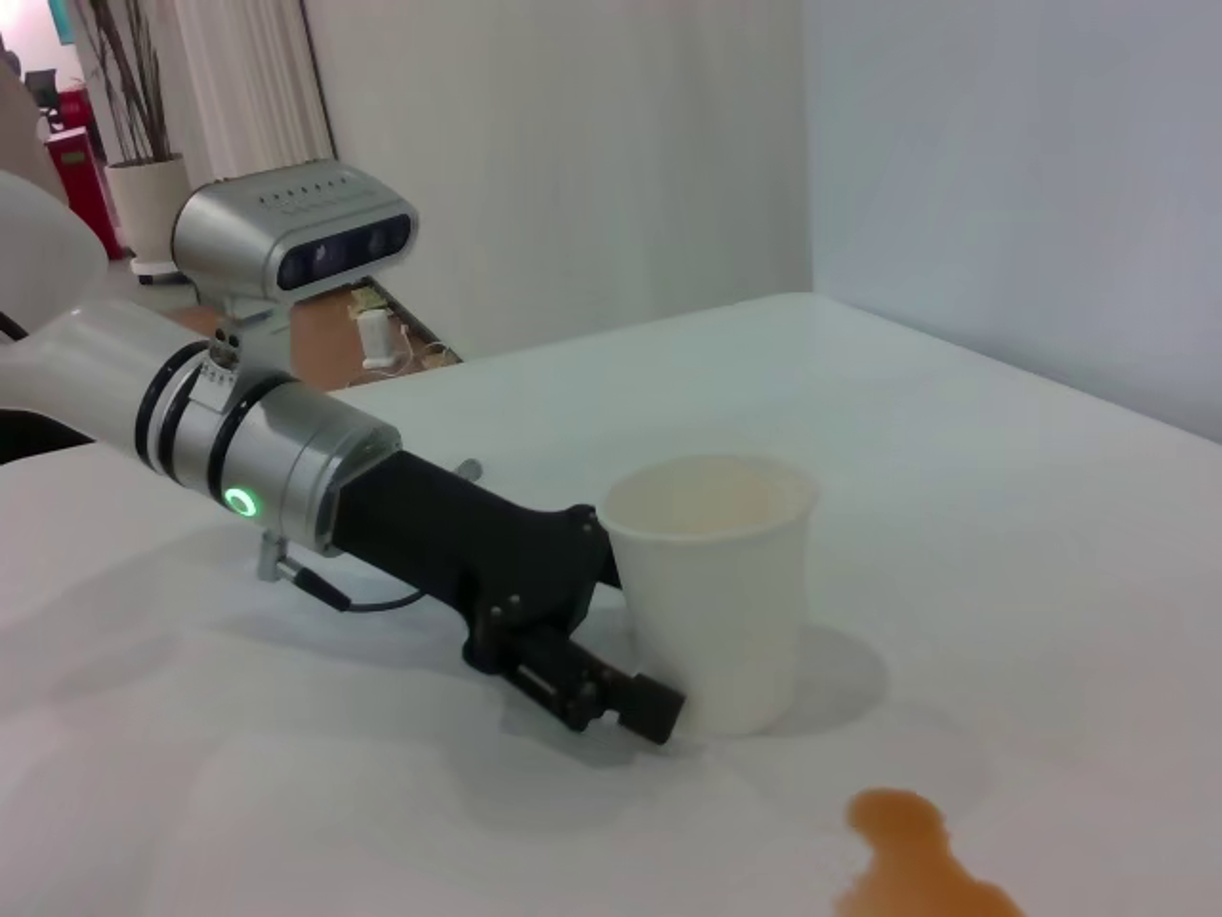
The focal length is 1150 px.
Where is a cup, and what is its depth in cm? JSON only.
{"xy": [711, 585], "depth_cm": 35.9}
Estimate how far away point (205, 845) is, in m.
0.374
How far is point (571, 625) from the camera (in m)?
0.395
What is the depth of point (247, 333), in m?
0.401
